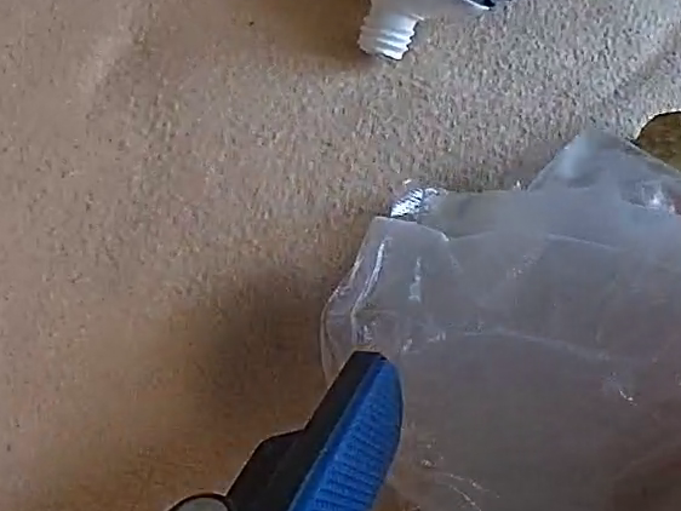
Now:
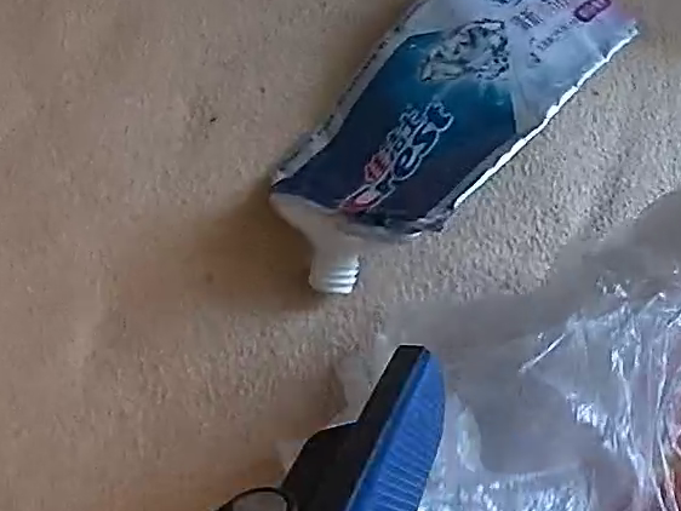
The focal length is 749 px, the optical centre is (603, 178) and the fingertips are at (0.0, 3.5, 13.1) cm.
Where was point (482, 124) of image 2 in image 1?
out of view
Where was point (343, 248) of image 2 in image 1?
[402, 5]
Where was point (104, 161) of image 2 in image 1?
out of view
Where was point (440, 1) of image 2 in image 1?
out of view
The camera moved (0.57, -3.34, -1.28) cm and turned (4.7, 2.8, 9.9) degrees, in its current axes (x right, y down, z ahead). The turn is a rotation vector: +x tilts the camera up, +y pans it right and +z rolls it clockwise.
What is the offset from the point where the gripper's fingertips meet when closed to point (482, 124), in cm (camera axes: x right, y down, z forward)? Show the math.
In image 1: out of view, so can't triangulate
Estimated depth: about 19.6 cm
Right of the camera = (x - centre x) * depth / focal length = (482 - 603) * 19.6 / 749 = -3.2 cm
Down from the camera = (y - centre y) * depth / focal length = (124 - 178) * 19.6 / 749 = -1.4 cm
From the fingertips = (right, down, depth) - fingertips = (-3.2, -1.4, 19.6) - (0.0, 3.5, 13.1) = (-3.2, -4.9, 6.5) cm
Is that point where the fingertips would close? no
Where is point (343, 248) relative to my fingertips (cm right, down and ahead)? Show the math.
In image 1: (402, 5)
Lens distortion: small
Corrected for the turn = (402, 5) rotated by (-4.7, -2.8, -9.9) degrees = (344, 106)
Shift in y = 106 - 248 = -142 px
Pixels from centre = 106 - 178 = -72 px
Depth = (focal length * move down - pixels from centre * move ahead) / shift = (749 * (-3.34) - (-72) * (-1.28)) / (-142) = (-2501.66 - 92.16) / (-142) = -2593.82 / (-142) = 18.3 cm
Right of the camera: about -6.6 cm
Down from the camera: about 1.8 cm
From the fingertips = (right, down, depth) - fingertips = (-6.6, 1.8, 18.3) - (0.0, 3.5, 13.1) = (-6.6, -1.7, 5.2) cm
Is that point where the fingertips would close? no
